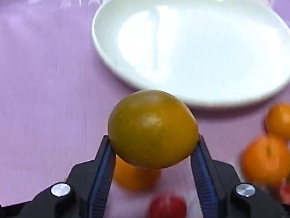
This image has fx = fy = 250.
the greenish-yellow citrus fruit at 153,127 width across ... 3.7 centimetres.
